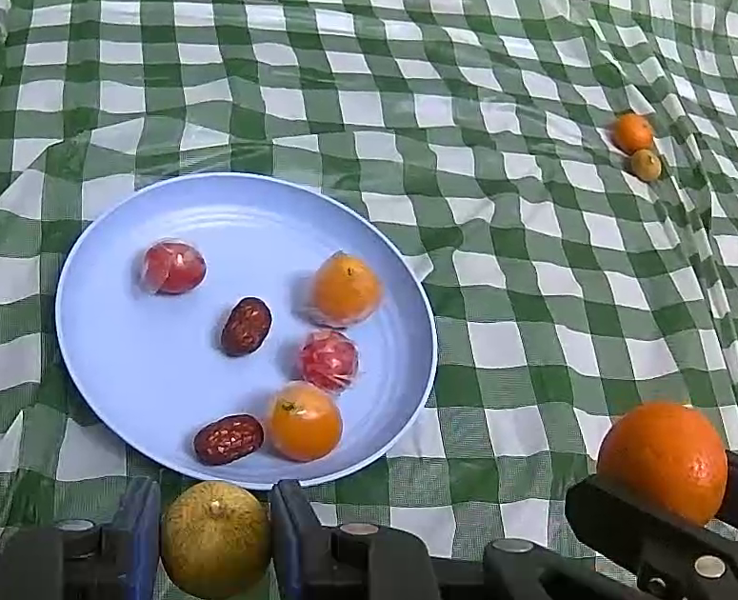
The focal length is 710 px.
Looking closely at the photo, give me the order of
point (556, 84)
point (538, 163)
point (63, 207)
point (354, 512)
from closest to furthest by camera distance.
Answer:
point (354, 512) < point (63, 207) < point (538, 163) < point (556, 84)

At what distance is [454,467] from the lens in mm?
366

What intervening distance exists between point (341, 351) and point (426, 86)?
0.302 metres

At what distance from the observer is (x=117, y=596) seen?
0.088 metres

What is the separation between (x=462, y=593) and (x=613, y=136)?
1.941 ft

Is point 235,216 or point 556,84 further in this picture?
point 556,84

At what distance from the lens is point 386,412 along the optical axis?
361 mm

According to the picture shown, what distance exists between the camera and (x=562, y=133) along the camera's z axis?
0.589m

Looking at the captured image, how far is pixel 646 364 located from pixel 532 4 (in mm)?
409

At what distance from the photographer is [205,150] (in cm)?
44.6

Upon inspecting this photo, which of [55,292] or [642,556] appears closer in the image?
[642,556]

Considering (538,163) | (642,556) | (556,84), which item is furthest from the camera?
(556,84)

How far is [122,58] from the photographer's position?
49.7cm

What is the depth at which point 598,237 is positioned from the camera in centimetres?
52.3

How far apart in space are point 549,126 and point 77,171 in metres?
0.390

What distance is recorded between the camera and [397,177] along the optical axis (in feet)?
1.613

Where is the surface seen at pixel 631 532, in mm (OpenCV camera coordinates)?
(65, 53, 154)

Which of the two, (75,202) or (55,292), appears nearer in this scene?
(55,292)

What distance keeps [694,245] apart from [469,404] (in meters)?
0.282

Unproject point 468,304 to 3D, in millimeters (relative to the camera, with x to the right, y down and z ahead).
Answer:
(62, 2, 438)

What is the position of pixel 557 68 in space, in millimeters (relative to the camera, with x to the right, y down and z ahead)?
(191, -223, 651)

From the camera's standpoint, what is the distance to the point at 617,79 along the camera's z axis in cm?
65.7

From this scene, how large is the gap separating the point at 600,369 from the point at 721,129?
0.417 metres
